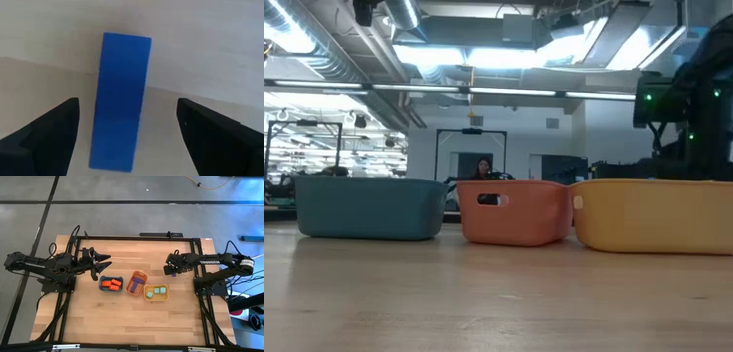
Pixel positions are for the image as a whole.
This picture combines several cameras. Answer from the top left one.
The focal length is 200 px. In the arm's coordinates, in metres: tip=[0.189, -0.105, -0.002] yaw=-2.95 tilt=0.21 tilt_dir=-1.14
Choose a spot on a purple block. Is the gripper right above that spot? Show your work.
Purple block: pixel (120, 100)
Going straight down, the gripper lands at: (131, 104)
Offset right in the picture ≈ -0.006 m
Offset up in the picture ≈ 0.005 m
Picture right, in the arm's axes = (cos(yaw), sin(yaw)) = (cos(-2.95), sin(-2.95)) = (-0.982, -0.190)
Picture up, in the arm's axes = (-sin(yaw), cos(yaw)) = (0.190, -0.982)
Move = offset right × picture right + offset up × picture up = -0.006 × (-0.982, -0.190) + 0.005 × (0.190, -0.982) = (0.007, -0.004) m
New position = tip + move = (0.189, -0.105) + (0.007, -0.004) = (0.196, -0.109) m
Distance to move = √(0.007² + (-0.004)²) = 0.008 m
Lined up (within 0.02 m)? 0.008 < 0.02, so yes
